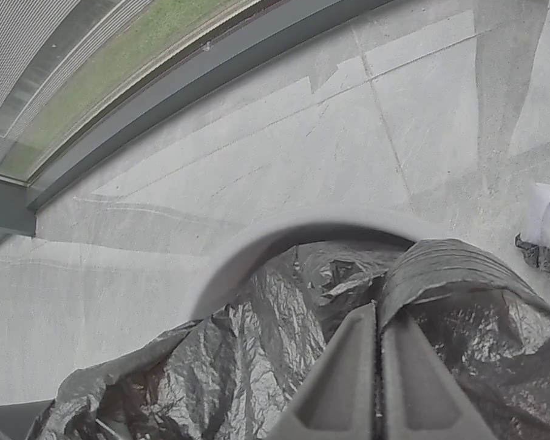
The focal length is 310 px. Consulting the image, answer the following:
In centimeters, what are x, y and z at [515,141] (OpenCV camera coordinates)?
(27.5, -8.2, 28.4)

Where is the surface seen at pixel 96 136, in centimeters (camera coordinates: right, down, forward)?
(-42.5, -17.0, 70.8)

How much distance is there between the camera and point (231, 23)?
1.635 ft

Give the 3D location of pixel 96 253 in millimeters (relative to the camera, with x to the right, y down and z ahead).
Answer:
(-411, 90, 727)

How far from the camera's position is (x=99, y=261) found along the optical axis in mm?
719

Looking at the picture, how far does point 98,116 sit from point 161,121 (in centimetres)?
20.4

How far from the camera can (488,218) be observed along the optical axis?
302 mm

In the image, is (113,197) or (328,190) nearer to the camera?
(328,190)

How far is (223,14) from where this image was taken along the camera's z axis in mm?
485

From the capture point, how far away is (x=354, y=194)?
15.60 inches

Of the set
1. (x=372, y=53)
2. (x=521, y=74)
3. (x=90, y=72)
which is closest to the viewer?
(x=521, y=74)

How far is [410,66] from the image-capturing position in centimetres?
35.9

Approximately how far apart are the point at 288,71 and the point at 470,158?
31.5 centimetres

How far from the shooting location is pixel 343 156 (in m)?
0.41

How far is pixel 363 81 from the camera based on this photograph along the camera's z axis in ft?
1.30

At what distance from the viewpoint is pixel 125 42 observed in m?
0.53

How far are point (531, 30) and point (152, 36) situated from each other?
0.63m

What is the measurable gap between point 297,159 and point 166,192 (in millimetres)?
283

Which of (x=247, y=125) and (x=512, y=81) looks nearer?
(x=512, y=81)

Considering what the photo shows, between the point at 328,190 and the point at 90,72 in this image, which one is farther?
the point at 90,72

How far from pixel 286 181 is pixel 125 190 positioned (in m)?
0.41

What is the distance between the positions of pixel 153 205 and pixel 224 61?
30.0 cm

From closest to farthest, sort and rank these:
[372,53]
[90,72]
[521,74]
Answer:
1. [521,74]
2. [372,53]
3. [90,72]
